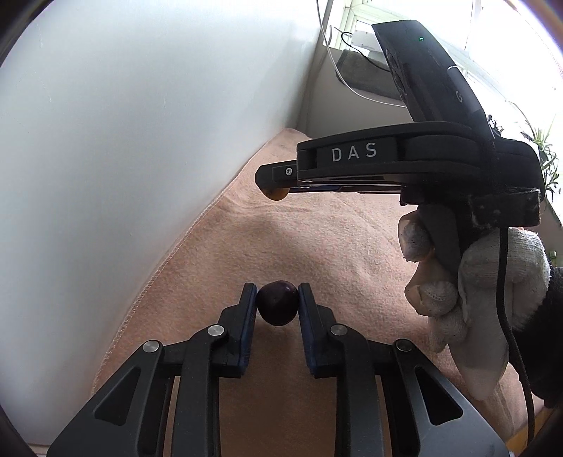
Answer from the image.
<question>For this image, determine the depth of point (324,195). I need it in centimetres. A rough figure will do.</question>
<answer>24 centimetres.</answer>
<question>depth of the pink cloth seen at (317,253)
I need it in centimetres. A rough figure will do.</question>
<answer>18 centimetres.</answer>
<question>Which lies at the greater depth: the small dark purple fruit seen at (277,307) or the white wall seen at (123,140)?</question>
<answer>The small dark purple fruit.</answer>
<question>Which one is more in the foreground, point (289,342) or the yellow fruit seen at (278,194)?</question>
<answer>Point (289,342).</answer>
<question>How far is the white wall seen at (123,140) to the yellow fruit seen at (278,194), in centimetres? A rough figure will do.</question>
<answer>13 centimetres.</answer>
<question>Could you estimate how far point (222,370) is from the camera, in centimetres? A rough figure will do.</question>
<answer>6 centimetres.</answer>
